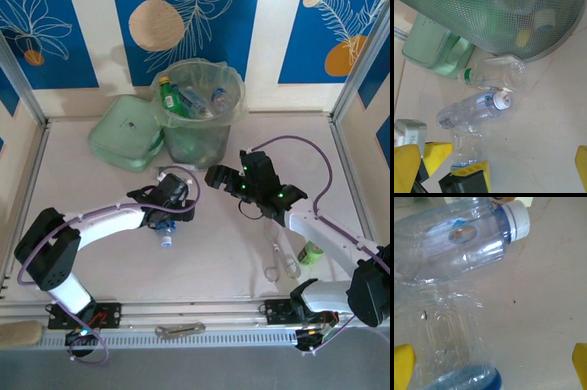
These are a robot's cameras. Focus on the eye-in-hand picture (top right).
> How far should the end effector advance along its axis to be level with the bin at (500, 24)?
15.7 centimeters along the approach axis.
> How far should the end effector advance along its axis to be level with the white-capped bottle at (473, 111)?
18.6 centimeters along the approach axis.
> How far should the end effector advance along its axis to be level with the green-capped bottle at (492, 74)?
20.0 centimeters along the approach axis.
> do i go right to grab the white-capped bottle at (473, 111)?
no
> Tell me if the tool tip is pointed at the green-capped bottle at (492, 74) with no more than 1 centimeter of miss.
no
